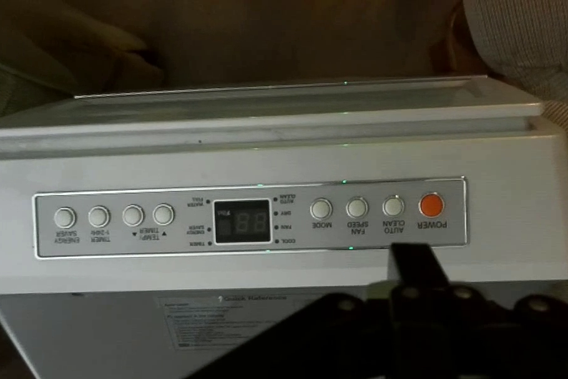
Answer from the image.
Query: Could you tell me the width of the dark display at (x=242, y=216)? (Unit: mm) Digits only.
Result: 40
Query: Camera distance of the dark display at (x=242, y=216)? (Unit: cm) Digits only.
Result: 32.9
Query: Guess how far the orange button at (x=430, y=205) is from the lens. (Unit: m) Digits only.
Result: 0.321
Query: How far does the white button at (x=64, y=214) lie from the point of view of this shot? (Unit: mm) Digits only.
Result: 336
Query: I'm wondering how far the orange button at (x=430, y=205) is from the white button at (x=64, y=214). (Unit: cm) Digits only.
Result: 26.5
